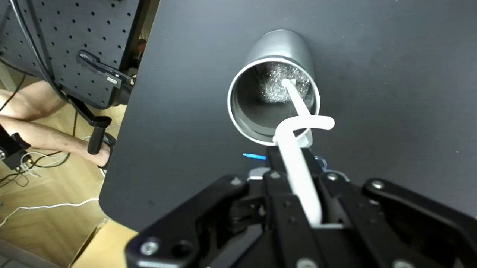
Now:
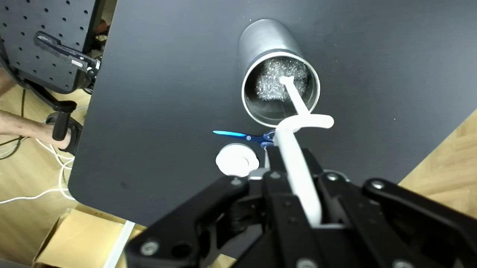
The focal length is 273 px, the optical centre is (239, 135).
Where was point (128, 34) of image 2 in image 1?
[162, 52]
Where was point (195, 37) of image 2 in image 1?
[228, 56]
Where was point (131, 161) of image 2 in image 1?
[158, 180]
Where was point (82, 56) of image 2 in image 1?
[117, 73]
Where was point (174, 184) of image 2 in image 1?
hidden
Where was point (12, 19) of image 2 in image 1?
[59, 38]
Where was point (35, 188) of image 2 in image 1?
[80, 195]
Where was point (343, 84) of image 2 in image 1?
[391, 110]
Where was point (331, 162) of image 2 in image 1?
hidden
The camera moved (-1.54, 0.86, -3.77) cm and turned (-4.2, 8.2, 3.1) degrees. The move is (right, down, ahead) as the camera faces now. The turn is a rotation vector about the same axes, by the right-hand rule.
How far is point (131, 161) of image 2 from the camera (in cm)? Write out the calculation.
Match in image 1: (158, 180)
Lens distortion: small
Corrected for the turn = (158, 180) rotated by (4.2, -8.2, -3.1) degrees = (117, 167)
Shift in x = 117 - 131 = -14 px
Pixels from centre = 117 - 239 = -122 px
Depth = (focal length * move right - pixels from centre * move ahead) / shift = (273 * (-1.54) - (-122) * (-3.77)) / (-14) = (-420.42 - 459.94) / (-14) = -880.36 / (-14) = 62.9 cm
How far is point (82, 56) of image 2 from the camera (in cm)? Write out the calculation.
Match in image 1: (117, 73)
Lens distortion: small
Corrected for the turn = (117, 73) rotated by (4.2, -8.2, -3.1) degrees = (59, 54)
Shift in x = 59 - 82 = -23 px
Pixels from centre = 59 - 239 = -180 px
Depth = (focal length * move right - pixels from centre * move ahead) / shift = (273 * (-1.54) - (-180) * (-3.77)) / (-23) = (-420.42 - 678.6) / (-23) = -1099.02 / (-23) = 47.8 cm
